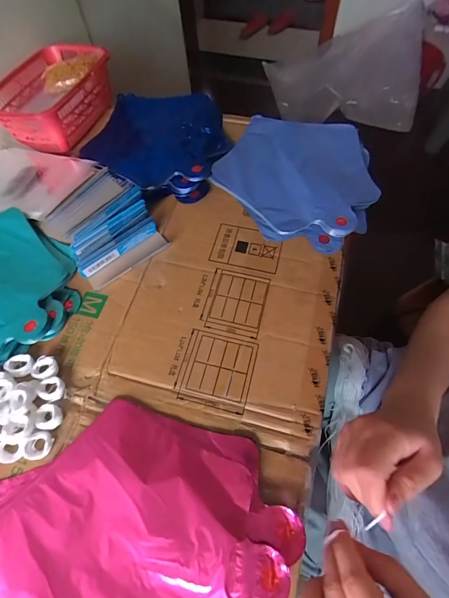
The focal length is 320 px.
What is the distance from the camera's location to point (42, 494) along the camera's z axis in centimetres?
29.7

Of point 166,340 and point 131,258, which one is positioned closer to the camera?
point 166,340

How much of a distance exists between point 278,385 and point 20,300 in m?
0.334

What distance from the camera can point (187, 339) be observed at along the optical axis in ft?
1.226

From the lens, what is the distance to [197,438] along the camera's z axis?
12.49 inches

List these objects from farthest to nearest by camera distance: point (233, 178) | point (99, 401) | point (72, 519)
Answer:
point (233, 178)
point (99, 401)
point (72, 519)

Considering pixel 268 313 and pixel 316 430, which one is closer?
pixel 316 430

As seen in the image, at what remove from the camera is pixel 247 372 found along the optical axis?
0.354 metres

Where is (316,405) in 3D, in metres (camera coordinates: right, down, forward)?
(0.099, 0.115, 0.336)

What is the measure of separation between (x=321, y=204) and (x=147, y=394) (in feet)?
1.143

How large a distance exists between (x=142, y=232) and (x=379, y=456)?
35.8 centimetres

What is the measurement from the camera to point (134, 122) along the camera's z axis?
597 millimetres

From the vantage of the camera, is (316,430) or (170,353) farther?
(170,353)

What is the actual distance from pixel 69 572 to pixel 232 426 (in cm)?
18.4

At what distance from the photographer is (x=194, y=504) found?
0.282 m

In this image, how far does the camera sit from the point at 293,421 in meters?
0.328

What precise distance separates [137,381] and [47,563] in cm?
17.0

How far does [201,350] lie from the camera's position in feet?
1.206

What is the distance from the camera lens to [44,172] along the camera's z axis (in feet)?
1.791

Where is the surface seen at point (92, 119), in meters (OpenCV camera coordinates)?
(-0.233, -0.315, 0.572)

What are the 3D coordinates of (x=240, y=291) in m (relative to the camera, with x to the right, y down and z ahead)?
(0.021, -0.009, 0.402)

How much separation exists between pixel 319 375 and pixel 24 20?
927 mm

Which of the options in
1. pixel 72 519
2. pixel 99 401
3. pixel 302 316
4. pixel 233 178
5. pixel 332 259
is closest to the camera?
pixel 72 519
